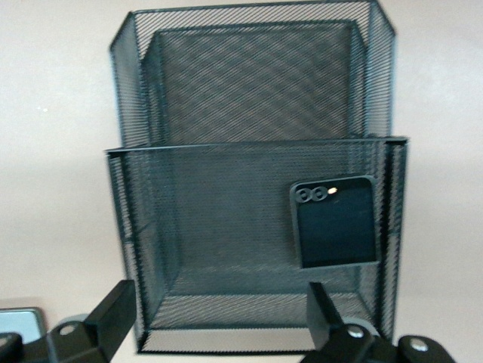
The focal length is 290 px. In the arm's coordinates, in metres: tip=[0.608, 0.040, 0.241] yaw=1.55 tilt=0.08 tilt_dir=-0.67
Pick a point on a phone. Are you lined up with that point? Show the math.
Phone: at (333, 209)
Where the gripper would land: (242, 195)
Offset right in the picture ~ 0.086 m
Offset up in the picture ~ 0.018 m (measured in the arm's xy plane; from this camera angle, the point appears below the landing spot)
Picture right, in the arm's axes = (cos(yaw), sin(yaw)) = (cos(1.55), sin(1.55)) = (0.021, 1.000)
Picture up, in the arm's axes = (-sin(yaw), cos(yaw)) = (-1.000, 0.021)
Move = offset right * picture right + offset up * picture up = 0.086 * (0.021, 1.000) + 0.018 * (-1.000, 0.021) = (-0.016, 0.086) m
Goal = tip + move = (0.608, 0.040) + (-0.016, 0.086) = (0.592, 0.126) m
Distance to move = sqrt((-0.016)**2 + 0.086**2) = 0.087 m
Lined up (within 0.02 m)? 0.087 >= 0.02, so no
